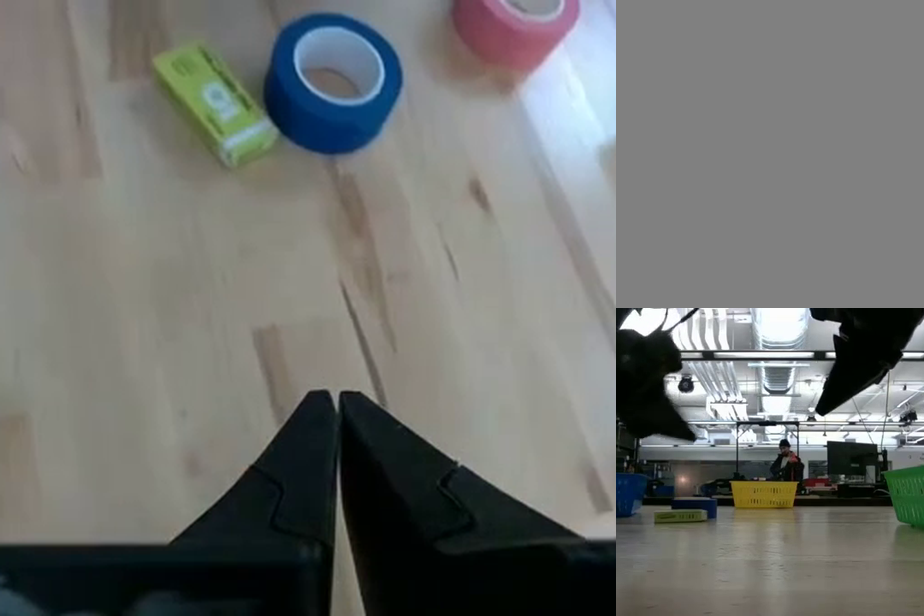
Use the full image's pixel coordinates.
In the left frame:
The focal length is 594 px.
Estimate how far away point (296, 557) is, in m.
0.04
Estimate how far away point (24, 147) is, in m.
0.24
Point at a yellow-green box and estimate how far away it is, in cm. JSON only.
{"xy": [214, 101], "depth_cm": 26.0}
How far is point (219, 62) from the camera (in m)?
0.27
